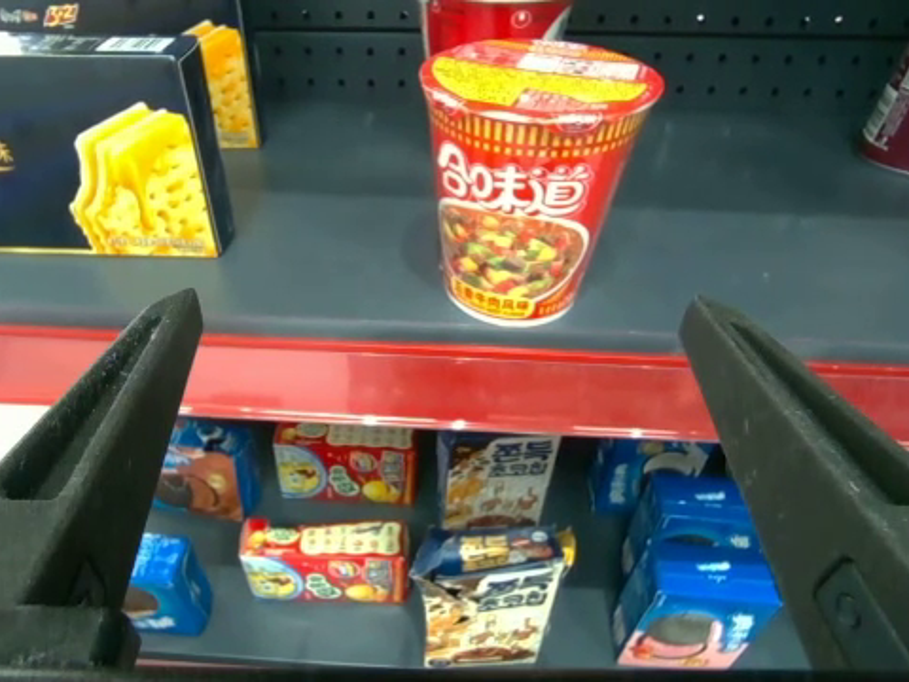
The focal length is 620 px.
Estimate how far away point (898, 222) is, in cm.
36.1
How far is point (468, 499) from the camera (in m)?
0.605
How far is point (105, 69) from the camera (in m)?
0.268
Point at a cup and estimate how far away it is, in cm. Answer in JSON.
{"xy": [540, 179], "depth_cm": 23.4}
